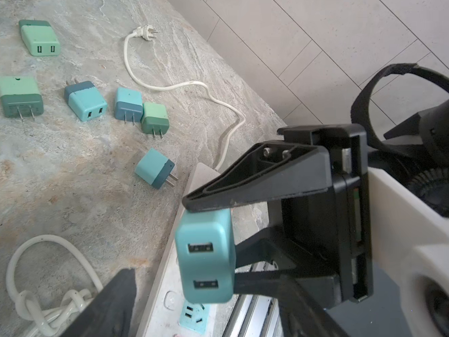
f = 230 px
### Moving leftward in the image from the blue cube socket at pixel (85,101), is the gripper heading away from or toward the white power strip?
away from

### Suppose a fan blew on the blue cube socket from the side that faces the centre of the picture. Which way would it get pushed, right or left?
left

